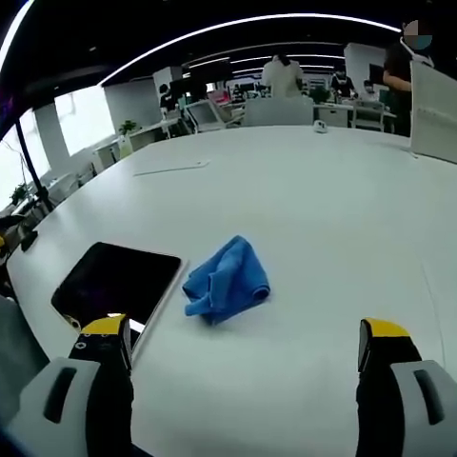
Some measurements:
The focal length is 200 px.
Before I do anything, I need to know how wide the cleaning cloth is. approx. 8.5 cm
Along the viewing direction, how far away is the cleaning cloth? approx. 17.6 cm
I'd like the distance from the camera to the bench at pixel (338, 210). approx. 28.6 cm
